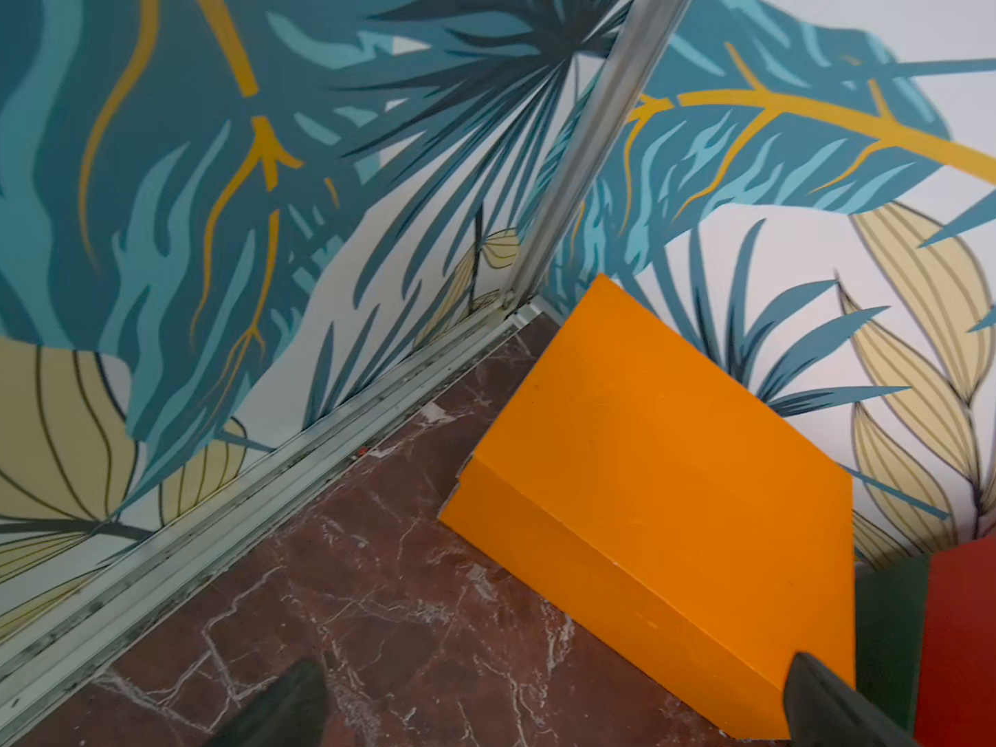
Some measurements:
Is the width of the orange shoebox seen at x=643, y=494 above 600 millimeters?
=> nope
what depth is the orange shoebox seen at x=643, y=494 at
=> The depth is 14.0 inches.
